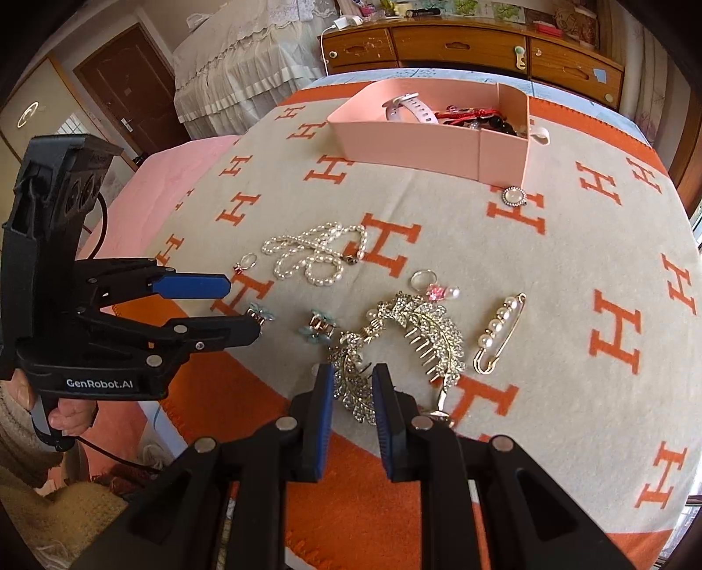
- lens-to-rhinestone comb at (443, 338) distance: 0.134 m
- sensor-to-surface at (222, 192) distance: 0.294 m
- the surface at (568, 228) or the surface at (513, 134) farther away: the surface at (513, 134)
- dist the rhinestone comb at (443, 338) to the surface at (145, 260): 0.216 m
